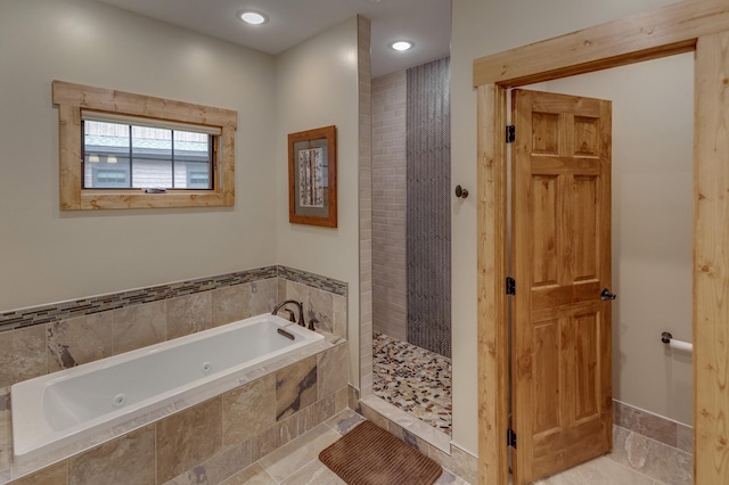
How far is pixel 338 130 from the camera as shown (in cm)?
288

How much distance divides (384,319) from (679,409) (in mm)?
2544

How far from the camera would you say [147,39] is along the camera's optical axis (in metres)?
2.72

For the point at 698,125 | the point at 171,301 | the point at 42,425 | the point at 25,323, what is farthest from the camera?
the point at 171,301

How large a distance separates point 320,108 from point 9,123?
1912 millimetres

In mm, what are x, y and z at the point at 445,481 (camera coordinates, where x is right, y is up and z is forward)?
(464, -1359, 2197)

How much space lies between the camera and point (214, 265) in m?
3.18

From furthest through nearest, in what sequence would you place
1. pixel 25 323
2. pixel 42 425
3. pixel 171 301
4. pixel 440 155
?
pixel 440 155
pixel 171 301
pixel 25 323
pixel 42 425

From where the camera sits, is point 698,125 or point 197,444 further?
point 197,444

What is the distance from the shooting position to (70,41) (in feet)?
7.89

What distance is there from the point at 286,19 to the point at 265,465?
2959 millimetres

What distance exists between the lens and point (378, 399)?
9.40ft

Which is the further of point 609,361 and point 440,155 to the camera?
point 440,155

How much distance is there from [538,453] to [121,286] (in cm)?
285

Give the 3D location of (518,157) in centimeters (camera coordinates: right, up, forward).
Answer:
(80, 44, 200)

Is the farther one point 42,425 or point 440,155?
point 440,155

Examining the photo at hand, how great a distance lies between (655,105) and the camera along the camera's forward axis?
2.38m

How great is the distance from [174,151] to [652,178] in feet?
11.0

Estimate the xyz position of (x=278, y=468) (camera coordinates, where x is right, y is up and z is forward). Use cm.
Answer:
(-51, -135, 230)

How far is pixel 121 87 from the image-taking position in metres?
2.62

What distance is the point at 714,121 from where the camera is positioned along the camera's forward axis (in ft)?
4.56

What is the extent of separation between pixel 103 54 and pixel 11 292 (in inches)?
62.7

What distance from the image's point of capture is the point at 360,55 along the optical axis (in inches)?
107
